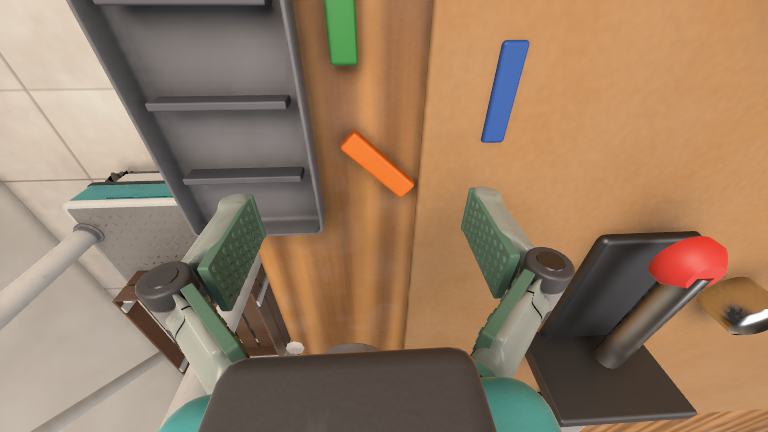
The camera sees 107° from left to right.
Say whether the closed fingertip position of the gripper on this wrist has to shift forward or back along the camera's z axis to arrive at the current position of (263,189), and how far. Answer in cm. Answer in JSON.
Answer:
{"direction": "forward", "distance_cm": 4.0}

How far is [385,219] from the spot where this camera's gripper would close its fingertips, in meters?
0.065

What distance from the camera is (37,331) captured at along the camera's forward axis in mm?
1092

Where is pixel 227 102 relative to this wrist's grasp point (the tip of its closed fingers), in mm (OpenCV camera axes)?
(-63, -50, -4)

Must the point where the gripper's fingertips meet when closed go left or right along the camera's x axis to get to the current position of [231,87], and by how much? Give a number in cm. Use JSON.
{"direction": "left", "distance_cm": 6.5}

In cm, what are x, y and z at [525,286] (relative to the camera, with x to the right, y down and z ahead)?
(4.3, 2.1, 8.6)

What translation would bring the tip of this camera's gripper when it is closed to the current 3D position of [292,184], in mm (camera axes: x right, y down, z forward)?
(-47, -17, 39)

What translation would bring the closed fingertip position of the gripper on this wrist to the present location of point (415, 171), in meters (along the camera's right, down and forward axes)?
(0.029, -0.025, 0.042)

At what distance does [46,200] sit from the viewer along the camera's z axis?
1056 mm

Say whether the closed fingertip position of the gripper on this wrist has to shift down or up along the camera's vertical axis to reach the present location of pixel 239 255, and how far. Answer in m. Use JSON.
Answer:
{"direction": "down", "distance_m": 0.018}

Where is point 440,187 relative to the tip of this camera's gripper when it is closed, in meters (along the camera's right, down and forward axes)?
(0.045, -0.015, 0.043)

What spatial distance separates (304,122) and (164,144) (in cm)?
8.0

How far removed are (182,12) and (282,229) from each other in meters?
0.115

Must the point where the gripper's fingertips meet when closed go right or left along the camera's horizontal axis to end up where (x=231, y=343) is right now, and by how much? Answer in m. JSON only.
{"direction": "left", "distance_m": 0.029}

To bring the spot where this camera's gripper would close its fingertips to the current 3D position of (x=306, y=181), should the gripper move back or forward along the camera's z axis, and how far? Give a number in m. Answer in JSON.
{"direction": "forward", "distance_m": 0.039}

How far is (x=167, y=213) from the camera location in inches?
32.84

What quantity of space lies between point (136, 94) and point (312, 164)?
86 mm

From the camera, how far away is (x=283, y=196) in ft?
0.592

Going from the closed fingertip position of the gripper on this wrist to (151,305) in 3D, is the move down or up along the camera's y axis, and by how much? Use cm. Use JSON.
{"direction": "down", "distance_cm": 2.9}

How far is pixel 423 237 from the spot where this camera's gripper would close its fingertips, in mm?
81
